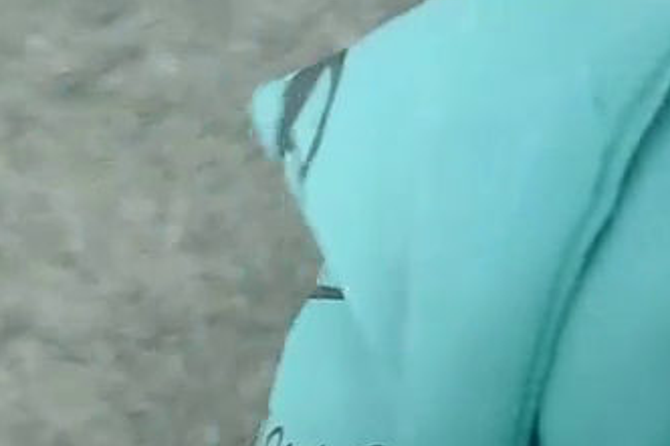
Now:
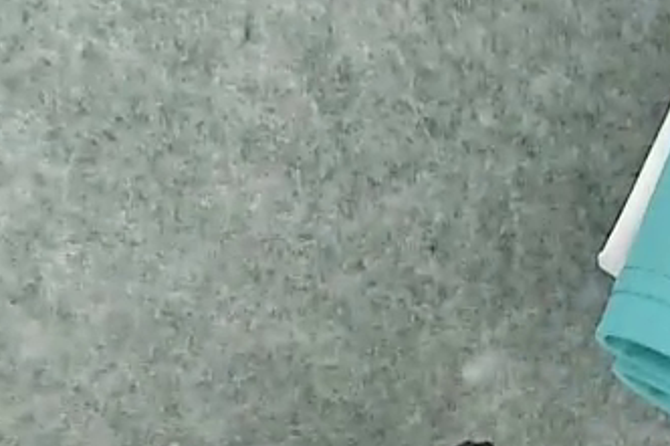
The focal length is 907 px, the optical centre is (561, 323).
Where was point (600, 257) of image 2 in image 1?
out of view
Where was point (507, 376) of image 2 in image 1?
out of view
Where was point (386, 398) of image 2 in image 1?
out of view
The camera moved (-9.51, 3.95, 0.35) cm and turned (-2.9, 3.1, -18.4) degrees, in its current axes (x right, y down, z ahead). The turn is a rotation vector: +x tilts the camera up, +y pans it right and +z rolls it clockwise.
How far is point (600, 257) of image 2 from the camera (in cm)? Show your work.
In image 1: out of view, so can't triangulate
Depth ≈ 26.2 cm
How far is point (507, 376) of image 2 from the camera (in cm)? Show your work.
In image 1: out of view, so can't triangulate
Depth ≈ 26.3 cm
